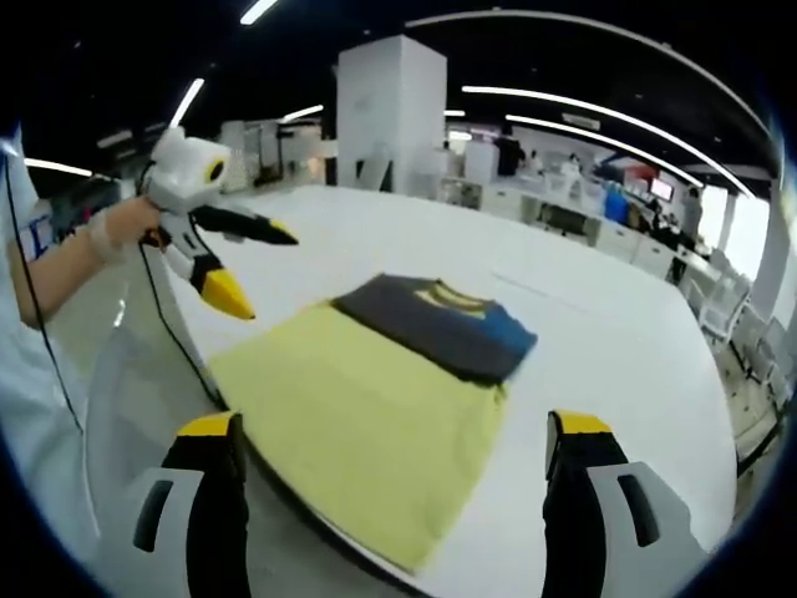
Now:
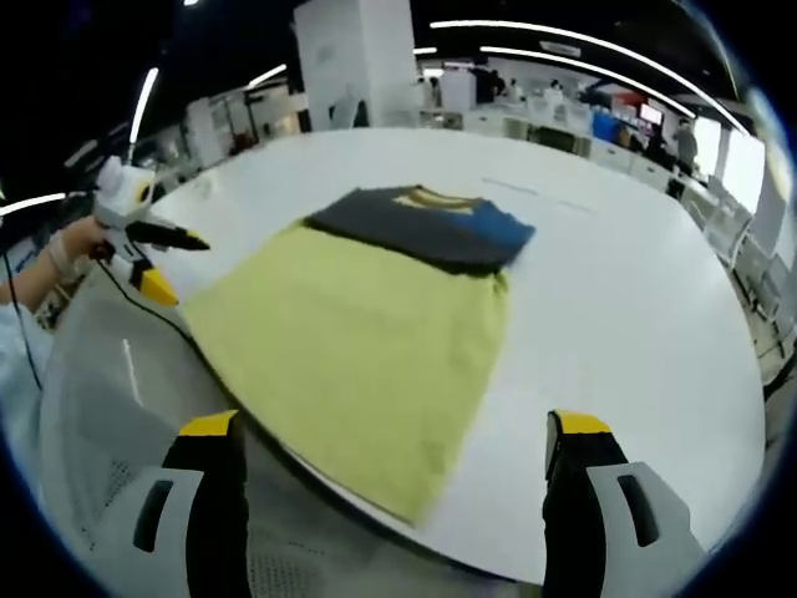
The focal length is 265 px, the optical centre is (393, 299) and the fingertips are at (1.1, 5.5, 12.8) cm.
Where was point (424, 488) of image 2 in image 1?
[423, 548]
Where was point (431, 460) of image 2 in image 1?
[430, 527]
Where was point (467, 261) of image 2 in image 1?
[476, 370]
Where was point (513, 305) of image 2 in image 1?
[510, 412]
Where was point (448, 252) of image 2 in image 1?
[460, 358]
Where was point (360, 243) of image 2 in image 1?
[382, 336]
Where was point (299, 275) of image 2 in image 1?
[326, 360]
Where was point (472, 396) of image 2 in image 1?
[468, 482]
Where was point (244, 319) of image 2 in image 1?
[274, 392]
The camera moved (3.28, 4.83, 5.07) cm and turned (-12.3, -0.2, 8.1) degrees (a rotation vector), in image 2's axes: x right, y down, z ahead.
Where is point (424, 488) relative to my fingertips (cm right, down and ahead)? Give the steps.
Same point in image 1: (423, 548)
Lens distortion: too large to triangulate
Depth by eye ≈ 14.0 cm
Right of the camera ≈ 2.0 cm
Down from the camera ≈ 12.3 cm
Offset = (right, down, depth) - fingertips = (2.0, 12.3, 14.0) - (1.1, 5.5, 12.8) = (0.9, 6.8, 1.2) cm
Would the fingertips close on that exact spot? no
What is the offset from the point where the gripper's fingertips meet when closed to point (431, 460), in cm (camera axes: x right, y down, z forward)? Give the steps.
Same point in image 1: (430, 527)
Lens distortion: too large to triangulate
Depth by eye ≈ 15.4 cm
Right of the camera ≈ 2.6 cm
Down from the camera ≈ 10.9 cm
Offset = (right, down, depth) - fingertips = (2.6, 10.9, 15.4) - (1.1, 5.5, 12.8) = (1.5, 5.4, 2.6) cm
Would the fingertips close on that exact spot? no
